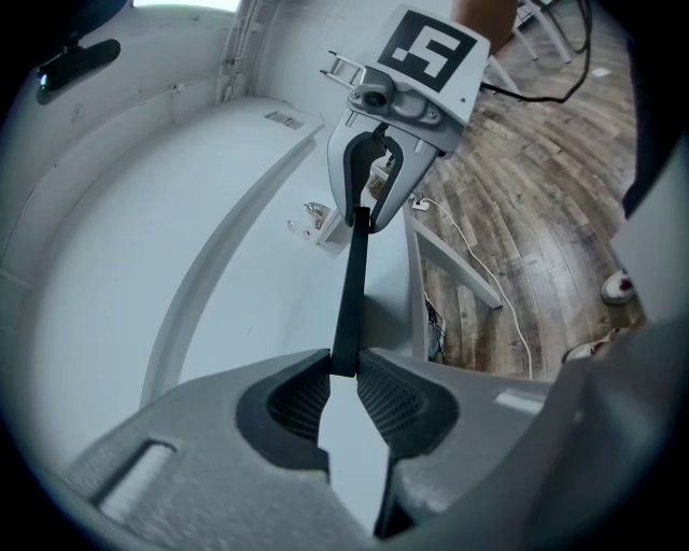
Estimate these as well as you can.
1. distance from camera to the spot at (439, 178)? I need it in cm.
It's about 135.2 cm away.
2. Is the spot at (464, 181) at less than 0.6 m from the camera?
Nope.
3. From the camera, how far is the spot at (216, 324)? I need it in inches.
33.6 in from the camera.
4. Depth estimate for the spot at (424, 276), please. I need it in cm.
Estimated at 113.7 cm.
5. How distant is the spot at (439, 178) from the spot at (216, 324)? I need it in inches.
roughly 88.0 in
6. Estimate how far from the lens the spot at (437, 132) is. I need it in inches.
The camera is 4.0 in from the spot at (437, 132).
